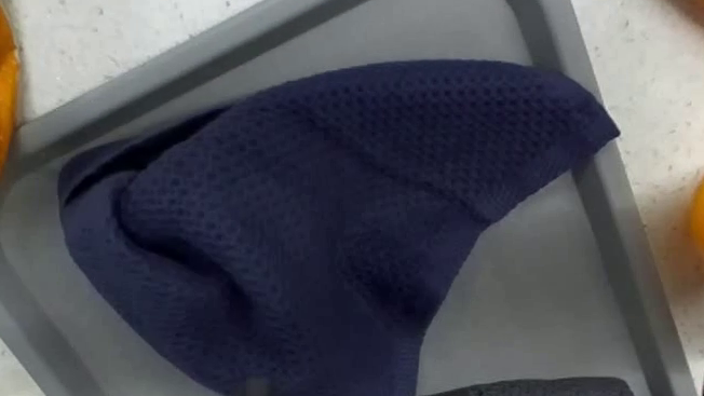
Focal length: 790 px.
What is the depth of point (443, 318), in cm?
40.8
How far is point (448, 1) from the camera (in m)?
0.34
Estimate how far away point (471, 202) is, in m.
0.37
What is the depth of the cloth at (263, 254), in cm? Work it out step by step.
True size ≈ 15.9 cm
Opposite edges: (179, 367), (406, 63)
Size in the image = √((406 − 179)² + (367 − 63)²) = 379 px
Distance = focal length × true size ÷ size in the image = 790 × 15.9 ÷ 379 = 33.1 cm
